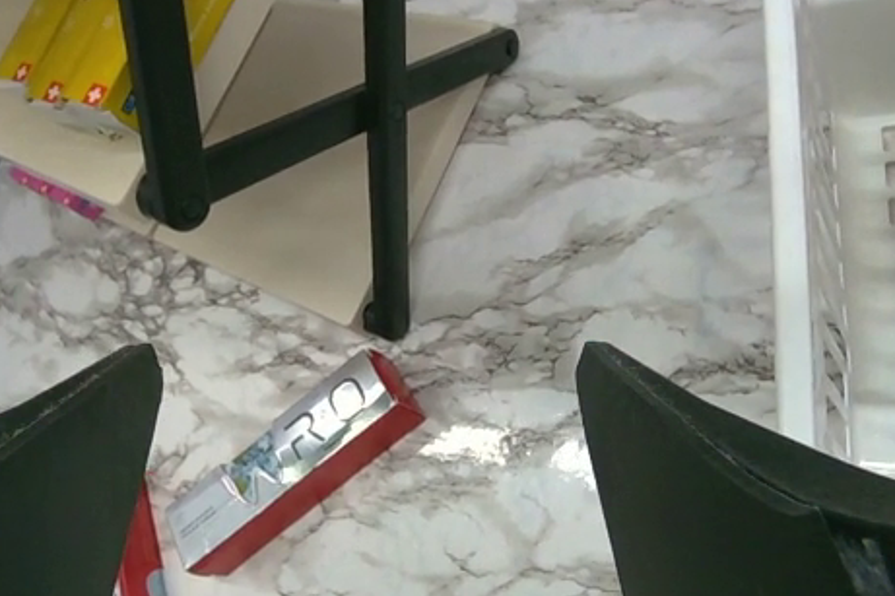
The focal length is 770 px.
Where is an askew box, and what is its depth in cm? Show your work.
Location: (362, 408)
Opposite edges: (180, 552), (402, 378)
Apparent size = √((402 − 180)² + (552 − 378)²) = 282 px
Actual size ≈ 19.0 cm
Depth = focal length × actual size / apparent size = 770 × 19.0 / 282 = 51.9 cm
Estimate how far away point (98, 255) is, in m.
0.720
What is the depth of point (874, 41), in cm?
37.1
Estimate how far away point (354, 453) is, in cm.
48.7
